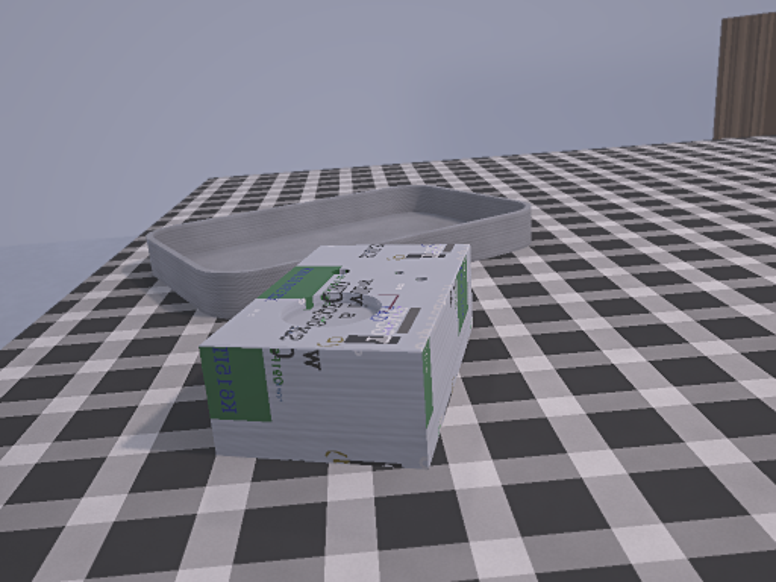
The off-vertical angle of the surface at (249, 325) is 90°.
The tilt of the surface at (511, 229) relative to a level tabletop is 90°.
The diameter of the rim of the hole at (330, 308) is 3.9cm.
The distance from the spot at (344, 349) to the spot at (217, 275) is 17.9cm.
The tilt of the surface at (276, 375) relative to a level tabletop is 90°.
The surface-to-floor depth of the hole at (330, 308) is 0.5cm.
